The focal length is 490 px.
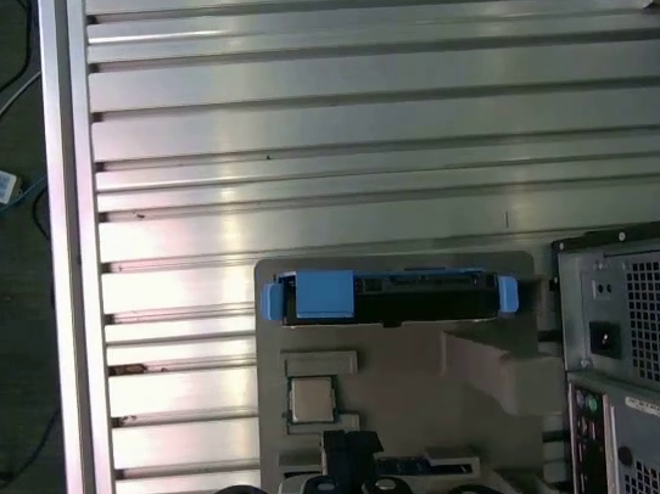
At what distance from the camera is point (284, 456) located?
1.157 ft

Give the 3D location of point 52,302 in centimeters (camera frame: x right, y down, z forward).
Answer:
(-69.6, 13.9, 118.2)

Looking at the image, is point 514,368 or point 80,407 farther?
point 80,407

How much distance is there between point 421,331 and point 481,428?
0.088 metres

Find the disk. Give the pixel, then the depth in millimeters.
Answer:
[392, 296], 224 millimeters

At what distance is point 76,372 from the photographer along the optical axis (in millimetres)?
362

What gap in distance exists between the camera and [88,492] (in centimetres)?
35.6

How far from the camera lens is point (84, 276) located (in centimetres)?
36.8

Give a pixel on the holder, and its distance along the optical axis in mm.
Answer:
[490, 372], 264 mm

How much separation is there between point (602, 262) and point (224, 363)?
288mm

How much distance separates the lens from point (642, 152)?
402mm

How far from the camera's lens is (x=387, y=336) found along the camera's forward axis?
1.209 ft

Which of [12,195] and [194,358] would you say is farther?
[12,195]

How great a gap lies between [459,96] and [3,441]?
1.324 metres

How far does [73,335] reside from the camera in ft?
1.193

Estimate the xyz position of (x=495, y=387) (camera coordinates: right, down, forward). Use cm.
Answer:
(8.8, 7.5, 25.7)

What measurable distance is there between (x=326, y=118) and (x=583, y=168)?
212 millimetres

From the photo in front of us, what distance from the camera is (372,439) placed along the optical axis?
15.2 cm

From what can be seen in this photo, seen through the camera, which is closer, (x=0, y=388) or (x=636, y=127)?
(x=636, y=127)

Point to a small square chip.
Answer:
(309, 398)
